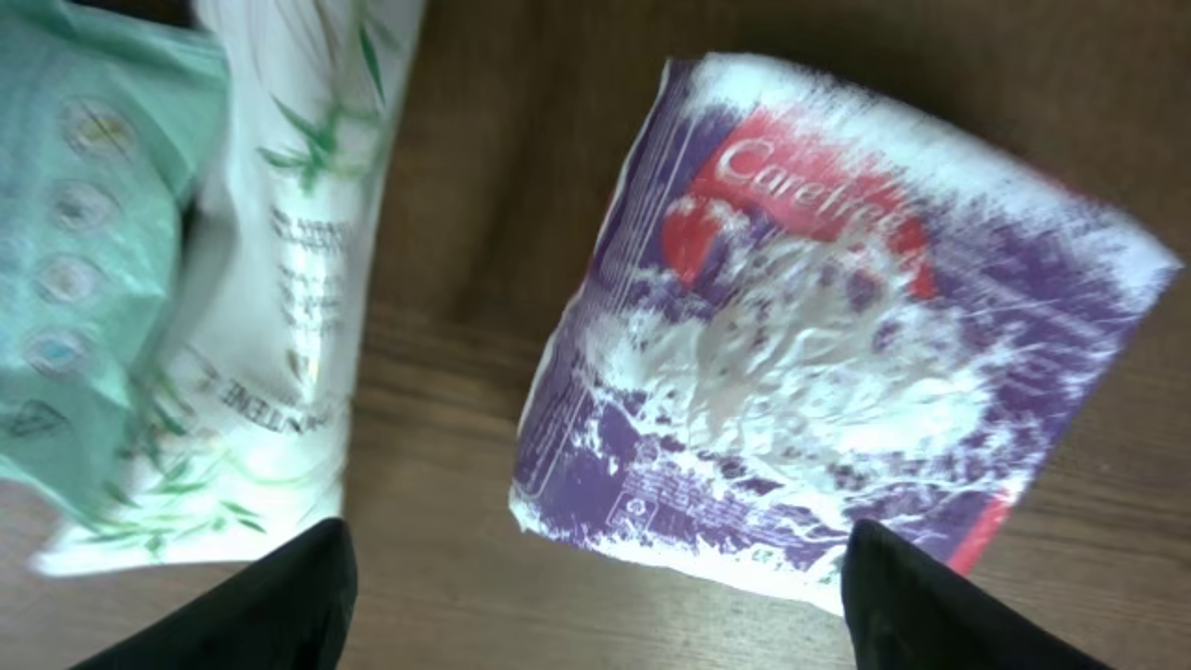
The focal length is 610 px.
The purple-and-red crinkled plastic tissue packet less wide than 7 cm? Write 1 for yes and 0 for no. 0
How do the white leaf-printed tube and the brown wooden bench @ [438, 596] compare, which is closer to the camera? The white leaf-printed tube.
